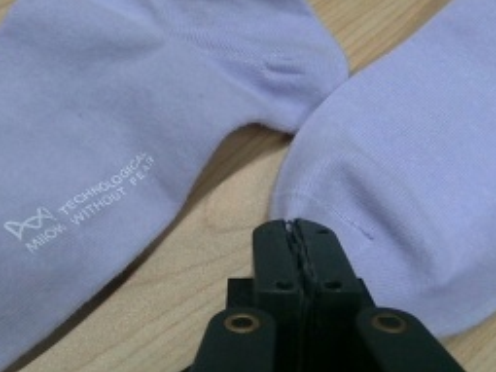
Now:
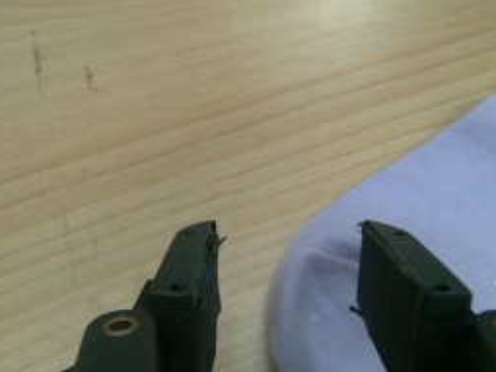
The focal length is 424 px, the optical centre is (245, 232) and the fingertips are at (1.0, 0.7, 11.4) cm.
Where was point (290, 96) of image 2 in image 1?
out of view
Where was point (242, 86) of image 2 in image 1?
out of view
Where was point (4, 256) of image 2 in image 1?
out of view
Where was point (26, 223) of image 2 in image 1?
out of view
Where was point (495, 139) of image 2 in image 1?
[46, 37]
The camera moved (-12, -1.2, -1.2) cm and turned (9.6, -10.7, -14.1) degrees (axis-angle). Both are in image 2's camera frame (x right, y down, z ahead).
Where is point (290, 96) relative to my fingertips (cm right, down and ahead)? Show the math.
Same point in image 1: out of view, so can't triangulate
Depth by eye ≈ 18.0 cm
Right of the camera = (x - centre x) * depth / focal length = (290 - 245) * 18.0 / 424 = 1.9 cm
Down from the camera = (y - centre y) * depth / focal length = (96 - 232) * 18.0 / 424 = -5.8 cm
From the fingertips = (right, down, depth) - fingertips = (1.9, -5.8, 18.0) - (1.0, 0.7, 11.4) = (0.9, -6.5, 6.6) cm
Between the fingers? no
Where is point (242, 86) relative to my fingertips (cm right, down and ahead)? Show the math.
Same point in image 1: out of view, so can't triangulate
Depth by eye ≈ 18.2 cm
Right of the camera = (x - centre x) * depth / focal length = (242 - 245) * 18.2 / 424 = -0.1 cm
Down from the camera = (y - centre y) * depth / focal length = (86 - 232) * 18.2 / 424 = -6.3 cm
From the fingertips = (right, down, depth) - fingertips = (-0.1, -6.3, 18.2) - (1.0, 0.7, 11.4) = (-1.1, -7.0, 6.8) cm
Between the fingers? no
